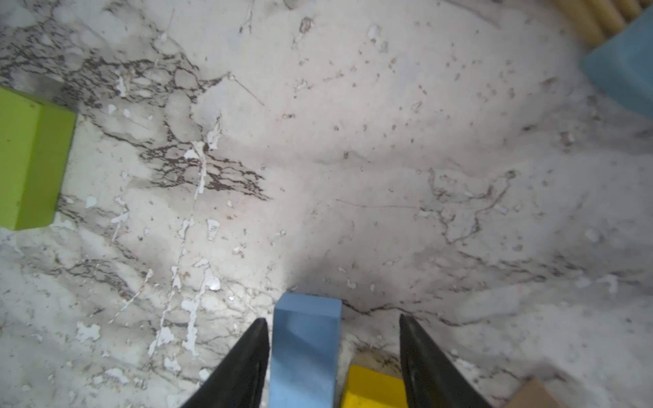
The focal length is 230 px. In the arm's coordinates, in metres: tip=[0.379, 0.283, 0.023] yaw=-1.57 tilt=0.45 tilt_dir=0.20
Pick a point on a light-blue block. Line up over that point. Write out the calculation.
Light-blue block: pixel (307, 316)
Where the gripper would land: (329, 332)
Error right in the image: about -0.009 m
Error up in the image: about 0.007 m
Image right, in the arm's axes = (cos(yaw), sin(yaw)) = (cos(-1.57), sin(-1.57)) = (0.001, -1.000)
Image up, in the arm's axes = (-sin(yaw), cos(yaw)) = (1.000, 0.001)
Move = error right * image right + error up * image up = -0.009 * (0.001, -1.000) + 0.007 * (1.000, 0.001) = (0.007, 0.009) m
New position = tip + move = (0.379, 0.283) + (0.007, 0.009) = (0.386, 0.292) m
Length of the move = sqrt(0.007^2 + 0.009^2) = 0.011 m
Lined up to begin with (within 0.02 m)? 0.011 < 0.02, so yes
